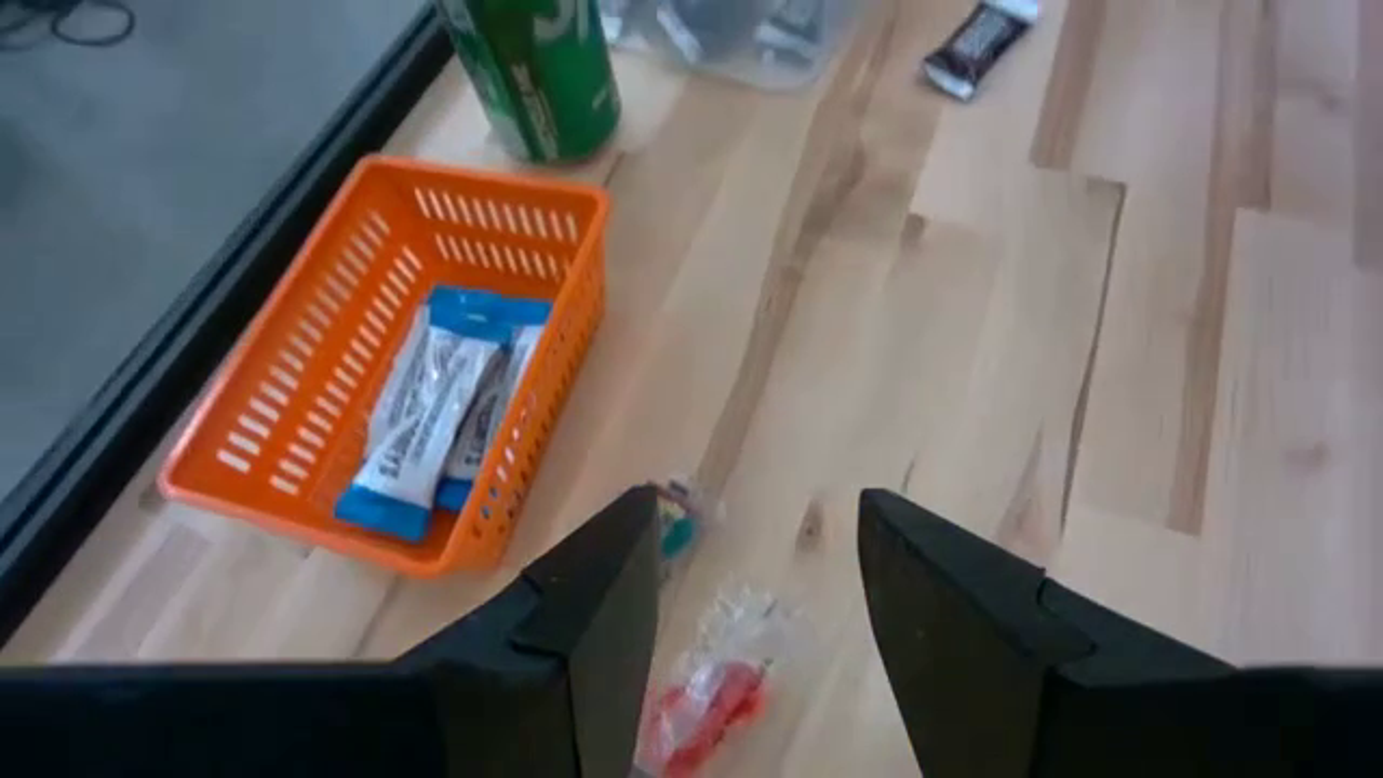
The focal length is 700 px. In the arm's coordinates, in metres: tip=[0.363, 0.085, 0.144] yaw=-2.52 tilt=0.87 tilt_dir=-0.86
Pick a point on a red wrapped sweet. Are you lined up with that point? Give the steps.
Red wrapped sweet: at (709, 696)
Spot straight below the gripper: (773, 666)
Error right in the image ≈ -0.021 m
Error up in the image ≈ -0.009 m
Image right, in the arm's axes = (cos(yaw), sin(yaw)) = (cos(-2.52), sin(-2.52)) = (-0.813, -0.582)
Image up, in the arm's axes = (-sin(yaw), cos(yaw)) = (0.582, -0.813)
Move = error right · image right + error up · image up = -0.021 · (-0.813, -0.582) + (-0.009) · (0.582, -0.813) = (0.012, 0.020) m
Target = tip + move = (0.363, 0.085) + (0.012, 0.020) = (0.375, 0.105) m
Length of the move = √(0.012² + 0.020²) = 0.023 m
Lined up (within 0.02 m)? 0.023 ≥ 0.02, so no
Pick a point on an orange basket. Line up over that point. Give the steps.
Orange basket: at (303, 370)
Spot straight below the gripper: (773, 666)
Error right in the image ≈ -0.177 m
Error up in the image ≈ 0.106 m
Image right, in the arm's axes = (cos(yaw), sin(yaw)) = (cos(-2.52), sin(-2.52)) = (-0.813, -0.582)
Image up, in the arm's axes = (-sin(yaw), cos(yaw)) = (0.582, -0.813)
Move = error right · image right + error up · image up = -0.177 · (-0.813, -0.582) + 0.106 · (0.582, -0.813) = (0.206, 0.017) m
Target = tip + move = (0.363, 0.085) + (0.206, 0.017) = (0.569, 0.102) m
Length of the move = √(0.206² + 0.017²) = 0.207 m
Lined up to begin with (within 0.02 m)? 0.207 ≥ 0.02, so no
